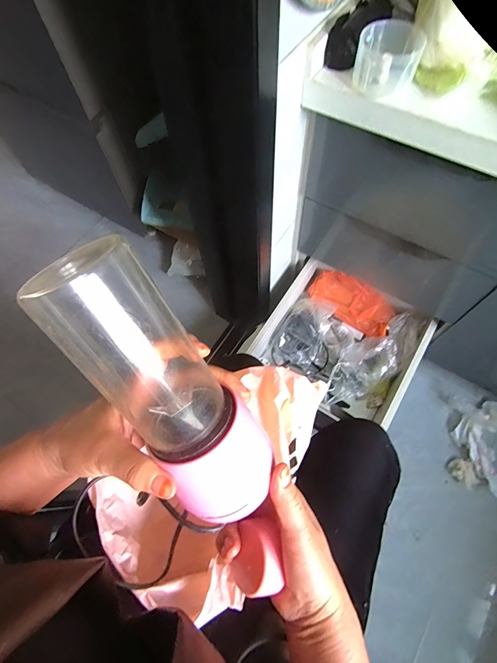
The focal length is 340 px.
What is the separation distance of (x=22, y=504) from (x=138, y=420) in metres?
0.123

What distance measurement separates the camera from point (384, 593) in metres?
0.861

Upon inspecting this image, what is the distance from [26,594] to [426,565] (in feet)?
3.259

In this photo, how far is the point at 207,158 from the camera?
2.422ft

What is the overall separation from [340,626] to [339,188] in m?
0.835

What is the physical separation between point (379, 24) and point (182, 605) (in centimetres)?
73.3

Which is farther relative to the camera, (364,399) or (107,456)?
(364,399)

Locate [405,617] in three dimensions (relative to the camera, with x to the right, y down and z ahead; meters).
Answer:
(0.381, 0.696, 0.832)

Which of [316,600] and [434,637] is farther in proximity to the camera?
[434,637]

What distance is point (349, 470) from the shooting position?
1.559 ft

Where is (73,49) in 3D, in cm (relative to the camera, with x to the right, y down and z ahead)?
(-42.7, -68.5, 83.3)

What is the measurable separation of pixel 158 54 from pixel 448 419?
1.283 meters

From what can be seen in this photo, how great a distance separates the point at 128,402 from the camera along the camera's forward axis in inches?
10.12

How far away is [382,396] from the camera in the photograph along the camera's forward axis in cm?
91.2

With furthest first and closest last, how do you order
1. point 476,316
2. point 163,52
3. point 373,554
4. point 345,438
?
point 476,316, point 163,52, point 345,438, point 373,554

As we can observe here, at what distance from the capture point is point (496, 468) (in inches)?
37.47

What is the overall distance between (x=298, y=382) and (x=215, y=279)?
0.611 metres

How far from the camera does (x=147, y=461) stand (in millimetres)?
235

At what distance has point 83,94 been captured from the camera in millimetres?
915

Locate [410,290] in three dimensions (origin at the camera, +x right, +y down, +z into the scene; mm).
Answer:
(455, -116, 961)

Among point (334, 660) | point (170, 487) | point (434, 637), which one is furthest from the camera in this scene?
point (434, 637)

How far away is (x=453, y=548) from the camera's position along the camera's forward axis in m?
0.872

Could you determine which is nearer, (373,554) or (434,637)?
(373,554)
